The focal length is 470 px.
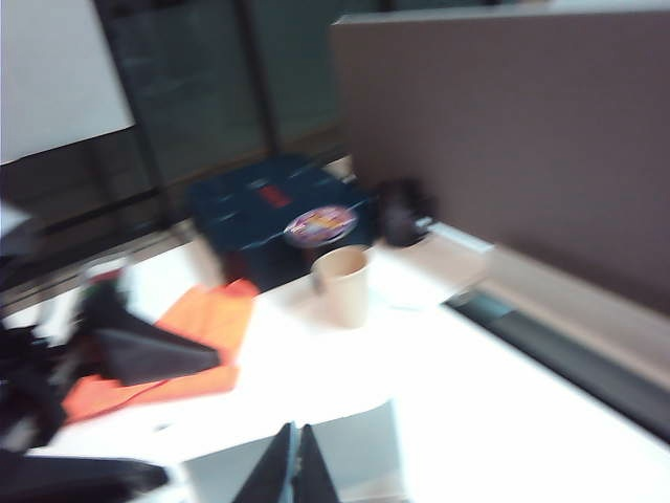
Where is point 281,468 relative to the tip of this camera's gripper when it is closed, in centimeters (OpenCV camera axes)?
(-0.1, 0.1, -1.3)

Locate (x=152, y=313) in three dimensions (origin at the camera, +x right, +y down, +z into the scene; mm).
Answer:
(-310, 105, 784)

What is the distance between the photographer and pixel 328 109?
134.63 inches

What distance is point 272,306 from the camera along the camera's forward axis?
0.744 meters

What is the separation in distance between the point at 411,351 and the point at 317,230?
0.712 feet

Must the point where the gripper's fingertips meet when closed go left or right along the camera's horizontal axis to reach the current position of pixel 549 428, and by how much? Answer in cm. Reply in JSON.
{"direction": "right", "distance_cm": 21.8}

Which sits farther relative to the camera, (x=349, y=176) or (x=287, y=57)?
(x=287, y=57)

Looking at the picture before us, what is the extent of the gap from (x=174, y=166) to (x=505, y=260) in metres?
2.711

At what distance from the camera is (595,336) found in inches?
22.66

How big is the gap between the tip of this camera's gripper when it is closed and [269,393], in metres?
0.511

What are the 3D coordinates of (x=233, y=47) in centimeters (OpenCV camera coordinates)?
(-65.2, -123.2, 291.4)

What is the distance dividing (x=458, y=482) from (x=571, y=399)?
0.518 ft

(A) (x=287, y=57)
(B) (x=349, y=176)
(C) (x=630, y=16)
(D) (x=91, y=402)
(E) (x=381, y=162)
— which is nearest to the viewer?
(C) (x=630, y=16)

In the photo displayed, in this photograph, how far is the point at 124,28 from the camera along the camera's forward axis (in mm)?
2568

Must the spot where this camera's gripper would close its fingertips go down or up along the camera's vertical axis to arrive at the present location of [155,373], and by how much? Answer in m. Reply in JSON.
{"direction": "down", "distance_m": 0.033}

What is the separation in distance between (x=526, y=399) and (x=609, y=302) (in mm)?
154

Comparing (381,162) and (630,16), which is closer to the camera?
(630,16)

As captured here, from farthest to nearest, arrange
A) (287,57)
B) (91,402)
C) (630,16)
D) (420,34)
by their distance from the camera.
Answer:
(287,57), (420,34), (91,402), (630,16)

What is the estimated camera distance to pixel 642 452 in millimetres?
442

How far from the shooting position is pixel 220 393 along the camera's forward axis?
0.596m

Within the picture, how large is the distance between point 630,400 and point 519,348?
0.412ft

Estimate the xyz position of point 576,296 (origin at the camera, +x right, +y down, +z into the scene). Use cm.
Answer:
(28.8, 5.6, 58.6)

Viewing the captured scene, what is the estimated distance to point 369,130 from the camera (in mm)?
878

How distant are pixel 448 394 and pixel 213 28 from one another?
283.6 centimetres

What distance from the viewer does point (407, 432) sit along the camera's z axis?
1.648 ft

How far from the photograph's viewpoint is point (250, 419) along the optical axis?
0.551 meters

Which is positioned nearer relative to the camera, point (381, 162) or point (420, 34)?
point (420, 34)
